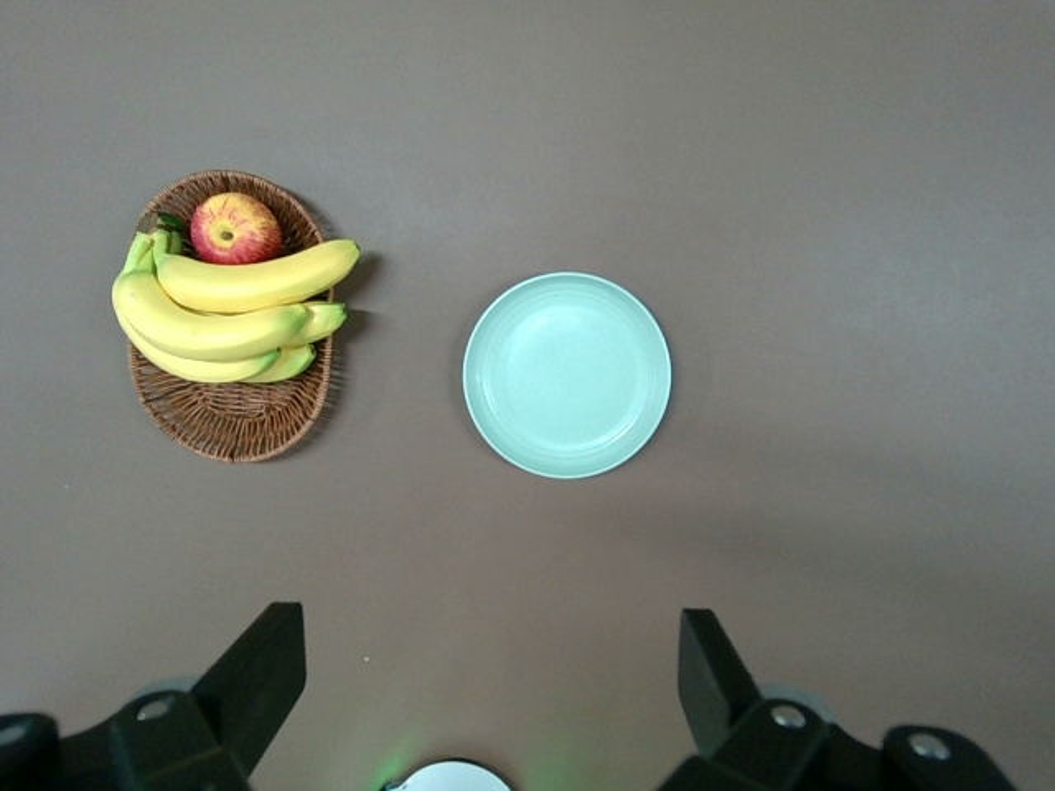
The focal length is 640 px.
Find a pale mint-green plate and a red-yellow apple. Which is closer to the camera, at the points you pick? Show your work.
Pale mint-green plate: at (567, 376), depth ~ 63.3 cm
Red-yellow apple: at (233, 228), depth ~ 56.1 cm
Depths: 56.1 < 63.3
Closer: red-yellow apple
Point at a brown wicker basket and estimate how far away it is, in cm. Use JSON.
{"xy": [229, 421], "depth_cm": 65.4}
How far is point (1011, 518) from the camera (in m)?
0.631
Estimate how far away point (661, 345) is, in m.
0.603
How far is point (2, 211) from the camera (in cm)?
64.4
